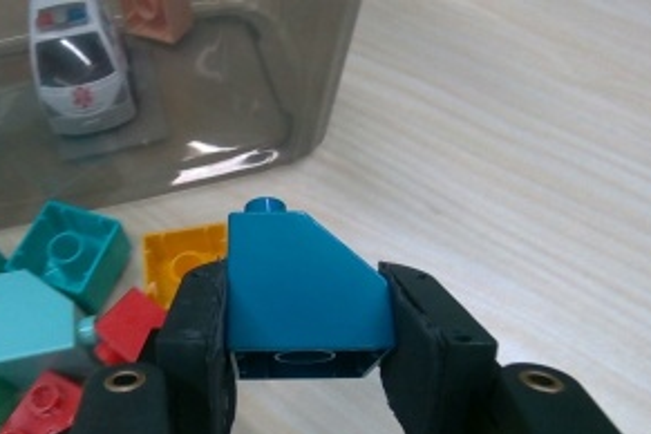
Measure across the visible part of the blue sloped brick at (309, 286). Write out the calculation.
True size ≈ 3.3 cm
Edges: (309, 218), (309, 376)
Size in pixels = 376 - 218 = 158 px
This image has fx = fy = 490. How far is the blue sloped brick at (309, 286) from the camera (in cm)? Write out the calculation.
Distance = focal length × true size / size in pixels = 490 × 3.3 / 158 = 10.2 cm
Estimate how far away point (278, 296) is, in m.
0.094
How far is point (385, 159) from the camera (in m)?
0.223
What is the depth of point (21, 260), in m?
0.177
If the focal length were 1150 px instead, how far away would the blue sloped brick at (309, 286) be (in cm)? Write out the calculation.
Distance = focal length × true size / size in pixels = 1150 × 3.3 / 158 = 24.0 cm
